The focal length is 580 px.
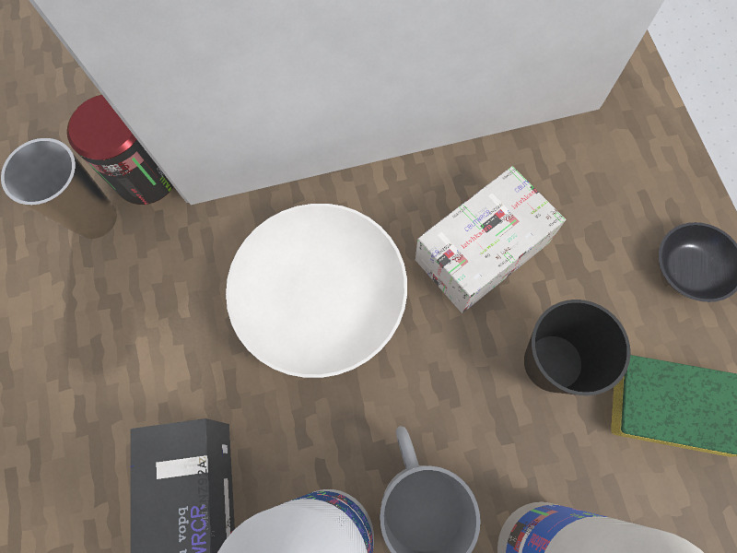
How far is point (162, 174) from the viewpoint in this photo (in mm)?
625

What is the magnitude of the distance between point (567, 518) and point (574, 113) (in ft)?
1.49

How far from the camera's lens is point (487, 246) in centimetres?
55.7

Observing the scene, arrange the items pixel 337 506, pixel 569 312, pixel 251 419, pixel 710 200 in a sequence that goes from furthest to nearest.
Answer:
pixel 710 200, pixel 251 419, pixel 569 312, pixel 337 506

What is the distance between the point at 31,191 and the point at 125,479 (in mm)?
303

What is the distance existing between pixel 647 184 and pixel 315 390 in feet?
1.40

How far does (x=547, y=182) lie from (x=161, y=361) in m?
0.46

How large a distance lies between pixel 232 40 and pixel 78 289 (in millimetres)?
344

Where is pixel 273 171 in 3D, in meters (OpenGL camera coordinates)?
(-0.104, 0.114, -0.629)

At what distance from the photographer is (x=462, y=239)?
0.56 meters

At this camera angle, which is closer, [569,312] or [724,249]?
[569,312]

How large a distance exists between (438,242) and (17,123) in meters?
0.53

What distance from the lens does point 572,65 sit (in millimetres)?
577

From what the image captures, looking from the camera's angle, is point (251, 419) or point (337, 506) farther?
point (251, 419)

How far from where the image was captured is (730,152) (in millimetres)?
1413

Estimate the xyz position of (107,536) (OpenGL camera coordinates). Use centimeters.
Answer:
(-24.8, -24.7, -54.9)

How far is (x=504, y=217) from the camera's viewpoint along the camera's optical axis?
0.56 metres

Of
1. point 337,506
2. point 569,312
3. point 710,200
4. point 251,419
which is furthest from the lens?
point 710,200

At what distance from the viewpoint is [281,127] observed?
556 mm

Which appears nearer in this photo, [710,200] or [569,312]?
[569,312]

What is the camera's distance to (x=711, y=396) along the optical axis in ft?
1.77

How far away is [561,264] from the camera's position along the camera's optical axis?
0.62 metres

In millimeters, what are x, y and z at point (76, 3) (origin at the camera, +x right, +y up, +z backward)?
(-189, 177, -374)
